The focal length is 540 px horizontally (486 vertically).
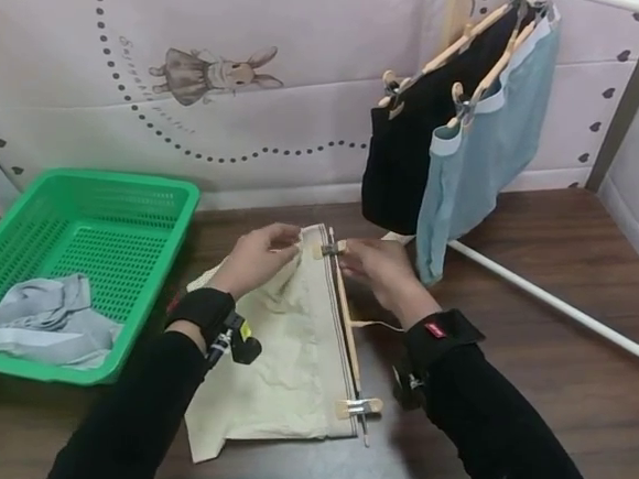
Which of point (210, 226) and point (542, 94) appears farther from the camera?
point (210, 226)

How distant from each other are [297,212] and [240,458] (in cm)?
42.7

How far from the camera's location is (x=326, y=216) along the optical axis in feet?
2.960

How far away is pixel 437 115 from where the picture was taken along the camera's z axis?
1.904 ft

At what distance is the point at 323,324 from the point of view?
69.5cm

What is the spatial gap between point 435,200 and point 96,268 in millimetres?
529

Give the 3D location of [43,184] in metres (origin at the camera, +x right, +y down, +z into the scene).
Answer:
(-0.429, -0.095, 0.800)

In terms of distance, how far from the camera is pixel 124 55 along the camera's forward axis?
2.127ft

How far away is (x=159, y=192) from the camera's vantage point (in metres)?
0.797

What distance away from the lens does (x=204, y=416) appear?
64.8cm

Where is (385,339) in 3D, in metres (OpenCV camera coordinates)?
(0.082, 0.139, 0.707)

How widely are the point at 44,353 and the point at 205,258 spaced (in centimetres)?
25.5

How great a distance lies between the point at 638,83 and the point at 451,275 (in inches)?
15.45

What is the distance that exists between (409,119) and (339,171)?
31.1cm

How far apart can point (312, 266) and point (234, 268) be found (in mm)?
163

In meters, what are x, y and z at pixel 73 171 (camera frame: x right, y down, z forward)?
(-0.387, -0.120, 0.811)

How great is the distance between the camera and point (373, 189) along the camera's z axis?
61.4 centimetres

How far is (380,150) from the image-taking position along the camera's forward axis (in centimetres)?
56.5

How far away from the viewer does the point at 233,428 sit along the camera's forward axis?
63.1 cm
